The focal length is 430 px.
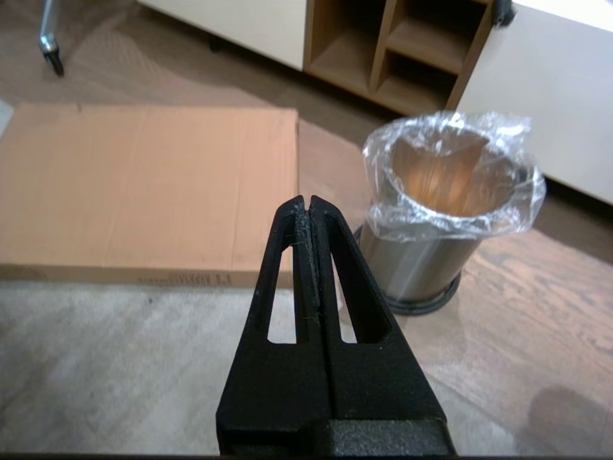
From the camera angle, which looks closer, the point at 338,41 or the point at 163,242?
the point at 163,242

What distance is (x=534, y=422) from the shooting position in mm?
767

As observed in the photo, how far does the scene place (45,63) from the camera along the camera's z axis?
4.170ft

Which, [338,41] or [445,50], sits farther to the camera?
[338,41]

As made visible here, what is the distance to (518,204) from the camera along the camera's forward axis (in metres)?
0.61

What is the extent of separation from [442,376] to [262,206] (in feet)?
1.56

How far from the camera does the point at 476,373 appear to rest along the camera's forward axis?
808 millimetres

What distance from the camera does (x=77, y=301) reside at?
0.83 meters

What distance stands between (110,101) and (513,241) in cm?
109.9

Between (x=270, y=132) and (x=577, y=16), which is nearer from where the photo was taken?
(x=577, y=16)

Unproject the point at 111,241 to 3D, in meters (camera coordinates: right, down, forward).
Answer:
(-0.388, 0.023, 0.823)

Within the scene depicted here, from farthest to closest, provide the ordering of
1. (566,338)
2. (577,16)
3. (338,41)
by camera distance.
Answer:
(338,41) → (566,338) → (577,16)

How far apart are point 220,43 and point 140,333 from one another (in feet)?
3.15

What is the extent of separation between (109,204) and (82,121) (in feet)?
0.94

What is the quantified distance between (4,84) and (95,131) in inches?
19.32

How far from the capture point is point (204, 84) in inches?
48.97

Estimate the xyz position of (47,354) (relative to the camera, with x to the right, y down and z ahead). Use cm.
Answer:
(-49.1, 23.7, 77.2)

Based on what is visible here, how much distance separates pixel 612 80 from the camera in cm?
73.4

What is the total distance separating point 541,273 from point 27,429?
1029mm

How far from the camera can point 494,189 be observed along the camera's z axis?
0.67 meters

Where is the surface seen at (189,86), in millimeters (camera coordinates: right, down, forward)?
(-343, -420, 1238)

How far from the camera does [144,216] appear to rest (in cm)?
86.5

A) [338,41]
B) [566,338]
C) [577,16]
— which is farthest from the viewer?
[338,41]
